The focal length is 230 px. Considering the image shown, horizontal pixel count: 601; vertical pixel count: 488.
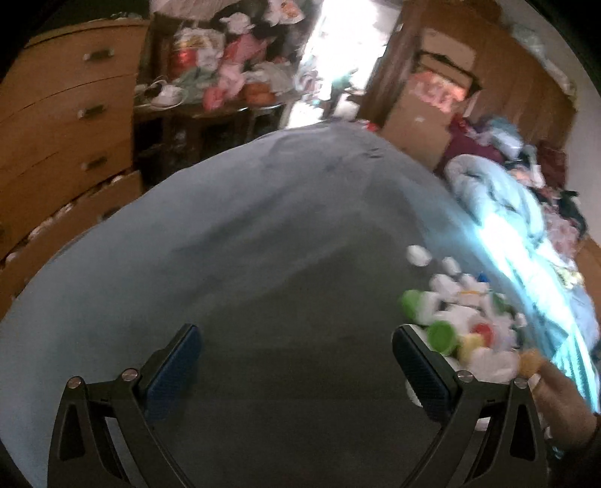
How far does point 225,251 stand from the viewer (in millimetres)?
173

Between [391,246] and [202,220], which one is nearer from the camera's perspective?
[202,220]

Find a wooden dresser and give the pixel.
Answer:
(56, 124)

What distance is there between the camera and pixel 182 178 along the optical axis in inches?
8.85

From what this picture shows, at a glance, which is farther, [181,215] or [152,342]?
[181,215]

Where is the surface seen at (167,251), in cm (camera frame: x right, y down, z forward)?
(-9.5, -0.6, 15.2)

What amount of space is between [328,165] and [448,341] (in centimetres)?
33.9

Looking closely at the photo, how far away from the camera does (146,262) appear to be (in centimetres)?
13.9

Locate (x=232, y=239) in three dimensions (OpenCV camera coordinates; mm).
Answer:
(-53, -16, 185)

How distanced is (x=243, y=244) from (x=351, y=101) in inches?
165.35

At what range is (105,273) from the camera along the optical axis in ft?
0.388

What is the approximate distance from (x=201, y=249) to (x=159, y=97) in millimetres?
933

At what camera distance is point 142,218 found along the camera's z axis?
164 millimetres

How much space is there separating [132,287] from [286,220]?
0.154 m

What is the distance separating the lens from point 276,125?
1.562 metres

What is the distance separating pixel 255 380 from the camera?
113 millimetres

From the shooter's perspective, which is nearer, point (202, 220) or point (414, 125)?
point (202, 220)

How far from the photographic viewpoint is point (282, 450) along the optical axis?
8.8 cm
